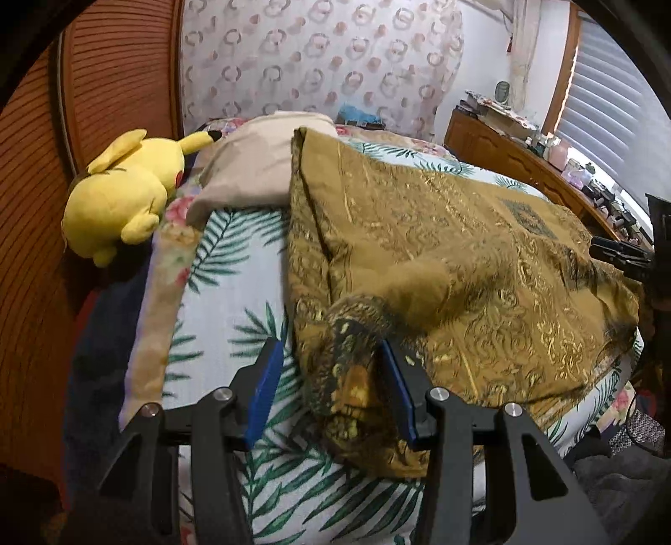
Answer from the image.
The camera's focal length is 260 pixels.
**Question:** Find the depth of pixel column 225, row 409. Tell me briefly.
**Answer:** 0.068 m, roughly.

**Question:** Give the depth of pixel column 338, row 414 relative to the camera. Tell me briefly.
**Answer:** Approximately 0.107 m.

**Question:** what depth is pixel column 487, row 203 at
Tell me briefly.
**Answer:** About 0.309 m from the camera.

